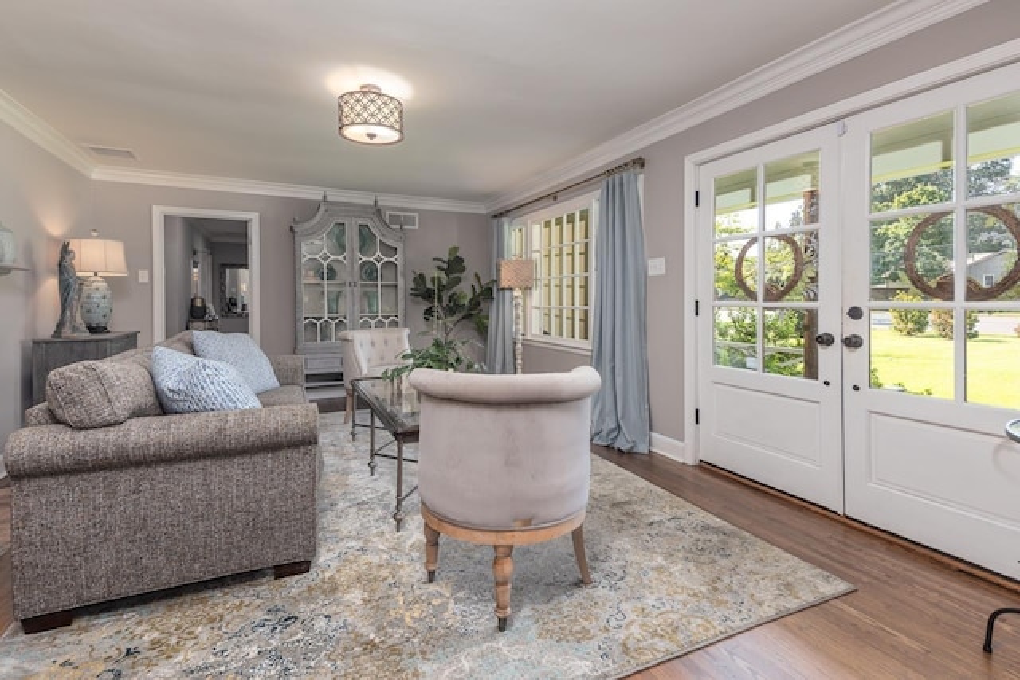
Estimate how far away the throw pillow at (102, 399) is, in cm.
165.0
